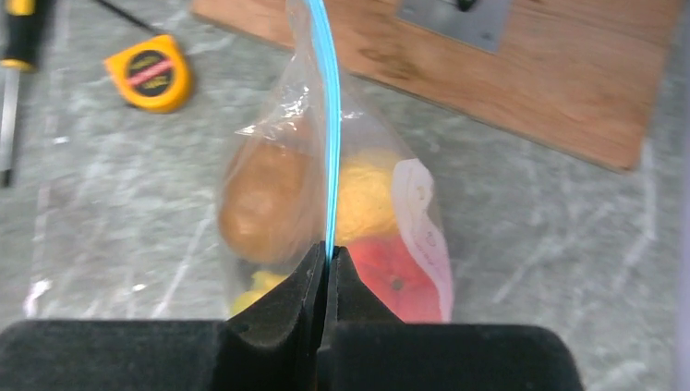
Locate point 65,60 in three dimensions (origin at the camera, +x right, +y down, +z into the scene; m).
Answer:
(-0.241, -0.116, 0.343)

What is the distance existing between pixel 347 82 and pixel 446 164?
11.8 cm

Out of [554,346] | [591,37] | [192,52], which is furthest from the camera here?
[591,37]

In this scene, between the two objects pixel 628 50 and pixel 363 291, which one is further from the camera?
pixel 628 50

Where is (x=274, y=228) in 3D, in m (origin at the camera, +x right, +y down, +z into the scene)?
(-0.051, 0.024, 0.292)

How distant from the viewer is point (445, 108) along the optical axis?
14.79 inches

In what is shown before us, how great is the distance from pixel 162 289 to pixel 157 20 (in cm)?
23.6

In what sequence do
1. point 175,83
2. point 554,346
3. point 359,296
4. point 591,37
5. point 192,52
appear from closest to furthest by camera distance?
point 554,346 → point 359,296 → point 175,83 → point 192,52 → point 591,37

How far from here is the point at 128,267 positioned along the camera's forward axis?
13.41 inches

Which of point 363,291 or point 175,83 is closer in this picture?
point 363,291

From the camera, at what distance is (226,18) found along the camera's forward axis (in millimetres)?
349

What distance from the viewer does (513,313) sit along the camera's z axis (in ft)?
1.235

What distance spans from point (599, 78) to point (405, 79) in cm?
19.1

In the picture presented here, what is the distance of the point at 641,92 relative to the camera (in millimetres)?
390

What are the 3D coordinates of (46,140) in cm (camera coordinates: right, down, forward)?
(-25.4, -4.6, 33.8)

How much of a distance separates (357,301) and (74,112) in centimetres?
35.8

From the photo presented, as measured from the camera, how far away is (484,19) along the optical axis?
371 mm

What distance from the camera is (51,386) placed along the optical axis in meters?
0.030

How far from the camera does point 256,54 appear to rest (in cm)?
36.1

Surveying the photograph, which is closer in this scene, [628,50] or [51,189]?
[51,189]

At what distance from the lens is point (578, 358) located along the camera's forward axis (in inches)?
15.04

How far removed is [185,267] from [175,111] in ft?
0.448

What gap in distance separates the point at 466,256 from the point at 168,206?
273 millimetres
